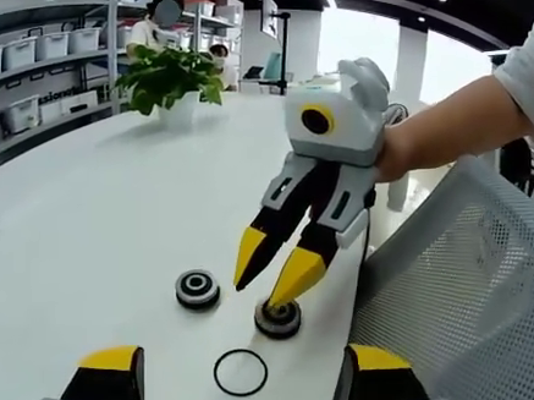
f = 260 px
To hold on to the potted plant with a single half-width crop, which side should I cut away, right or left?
right
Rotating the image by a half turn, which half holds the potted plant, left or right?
right
